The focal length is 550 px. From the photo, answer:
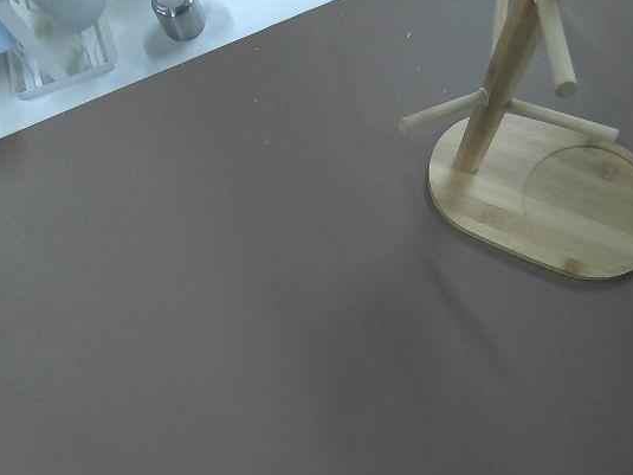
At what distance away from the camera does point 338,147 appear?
55.1 centimetres

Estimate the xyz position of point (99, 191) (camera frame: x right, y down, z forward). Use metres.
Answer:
(-0.219, -0.047, 0.558)

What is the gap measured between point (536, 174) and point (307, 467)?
13.24 inches

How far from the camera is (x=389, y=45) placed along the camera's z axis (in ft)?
1.908

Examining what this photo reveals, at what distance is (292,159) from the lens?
55.1 cm

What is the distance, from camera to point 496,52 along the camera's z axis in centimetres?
36.4

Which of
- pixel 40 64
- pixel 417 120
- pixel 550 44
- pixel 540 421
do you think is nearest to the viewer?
pixel 550 44

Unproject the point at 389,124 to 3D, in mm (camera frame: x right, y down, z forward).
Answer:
(74, -113, 554)

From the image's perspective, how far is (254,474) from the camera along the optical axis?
0.464 metres

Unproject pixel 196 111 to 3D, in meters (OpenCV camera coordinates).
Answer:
(-0.124, -0.131, 0.577)

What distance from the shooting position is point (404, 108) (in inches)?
21.97

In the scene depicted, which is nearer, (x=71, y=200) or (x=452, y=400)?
(x=452, y=400)

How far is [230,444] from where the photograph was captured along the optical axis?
0.473m

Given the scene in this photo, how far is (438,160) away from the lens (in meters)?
0.527

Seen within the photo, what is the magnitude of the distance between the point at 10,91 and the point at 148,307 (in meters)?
0.405

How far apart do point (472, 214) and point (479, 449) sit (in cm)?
20.5

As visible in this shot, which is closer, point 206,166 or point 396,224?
point 396,224

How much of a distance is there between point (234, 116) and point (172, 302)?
20.0 centimetres

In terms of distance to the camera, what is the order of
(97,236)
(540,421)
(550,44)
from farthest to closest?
(97,236) → (540,421) → (550,44)

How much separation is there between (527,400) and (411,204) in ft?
0.662

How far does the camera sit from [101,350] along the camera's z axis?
508 millimetres

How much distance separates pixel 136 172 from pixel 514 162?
37.2 cm
